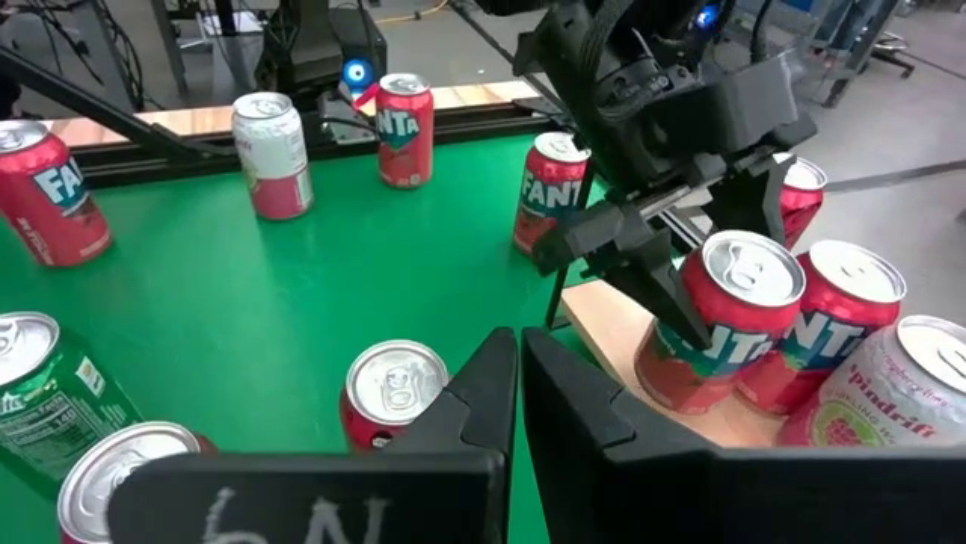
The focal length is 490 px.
Direction check: does moving the green Sprite can located at 65,405 to the silver can located at 266,121 mean going left or right in the image? Right
Up or down in the image: which way must the red Fanta can located at 403,97 move to reach the green Sprite can located at 65,405? Down
quick depth q: does the red Fanta can located at 403,97 need to go farther from the cam or closer to the cam to get to the green Sprite can located at 65,405? Closer
Is the red Fanta can located at 403,97 narrow enough to fit between the fingers when they open to 30 mm? (Y/N) N
